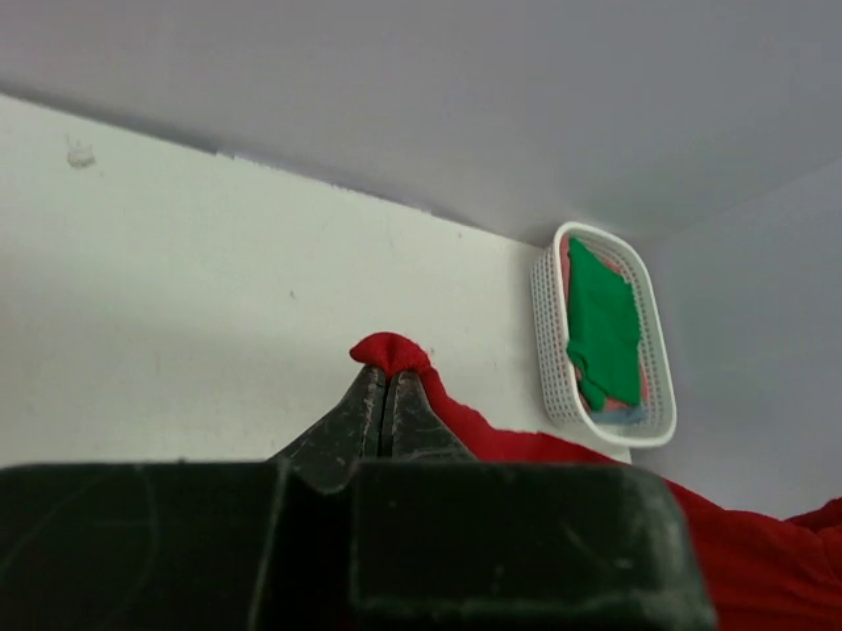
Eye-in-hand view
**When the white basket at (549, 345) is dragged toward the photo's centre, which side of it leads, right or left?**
left

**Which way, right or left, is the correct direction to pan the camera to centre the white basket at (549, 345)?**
right

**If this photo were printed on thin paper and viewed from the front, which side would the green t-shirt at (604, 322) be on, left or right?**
right

